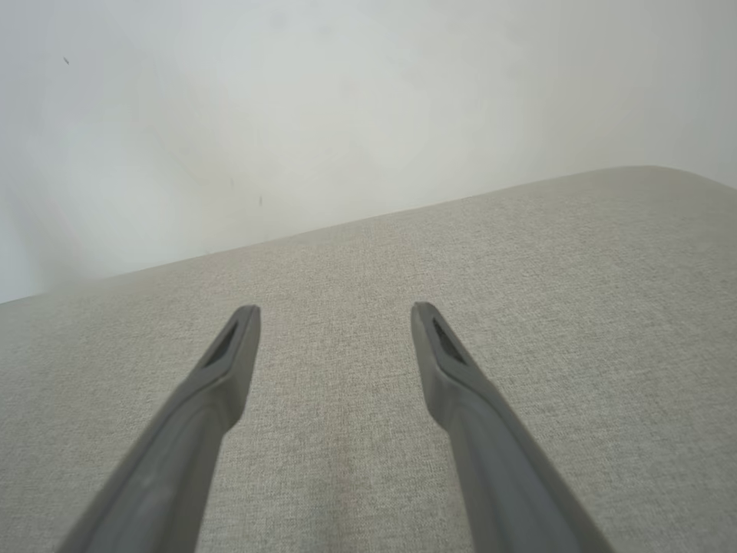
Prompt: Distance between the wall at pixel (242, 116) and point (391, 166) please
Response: 22.0 centimeters.

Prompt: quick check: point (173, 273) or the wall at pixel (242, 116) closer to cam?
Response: Point (173, 273).

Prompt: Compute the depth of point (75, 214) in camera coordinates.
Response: 57.6 centimeters.

